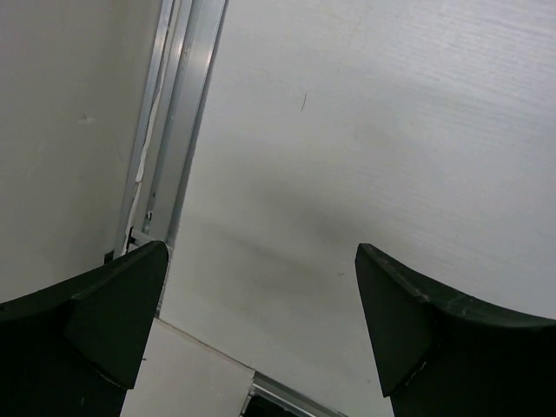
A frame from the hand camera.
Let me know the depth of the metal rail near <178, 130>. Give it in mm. 313 mm
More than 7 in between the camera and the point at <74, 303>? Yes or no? no
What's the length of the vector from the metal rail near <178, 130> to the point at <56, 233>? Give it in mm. 152 mm
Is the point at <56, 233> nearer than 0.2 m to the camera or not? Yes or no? no
